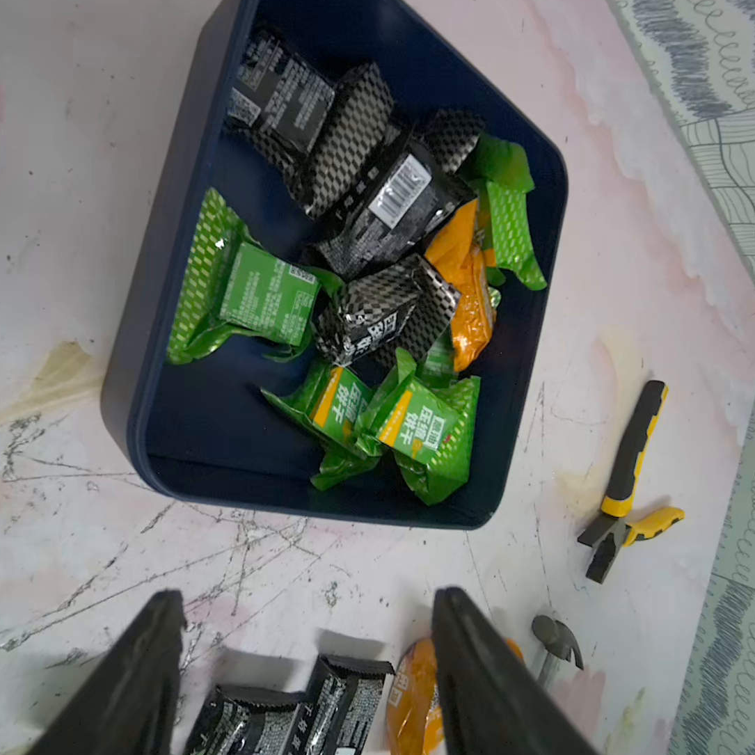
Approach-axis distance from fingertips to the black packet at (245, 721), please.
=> About 5.7 cm
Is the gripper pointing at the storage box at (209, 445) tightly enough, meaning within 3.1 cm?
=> Nope
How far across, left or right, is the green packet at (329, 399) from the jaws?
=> Right: 1.0 cm
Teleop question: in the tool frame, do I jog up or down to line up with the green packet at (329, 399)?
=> Down
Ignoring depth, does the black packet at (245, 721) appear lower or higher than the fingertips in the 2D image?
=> Lower
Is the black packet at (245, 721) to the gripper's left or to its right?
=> Left
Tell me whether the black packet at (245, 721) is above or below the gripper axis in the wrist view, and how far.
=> Down: 14.9 cm
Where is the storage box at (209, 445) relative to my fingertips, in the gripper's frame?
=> Left: 4.5 cm, down: 4.2 cm, forward: 10.8 cm
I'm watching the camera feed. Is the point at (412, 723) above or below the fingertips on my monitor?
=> Below
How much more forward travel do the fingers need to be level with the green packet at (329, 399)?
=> About 12.1 cm
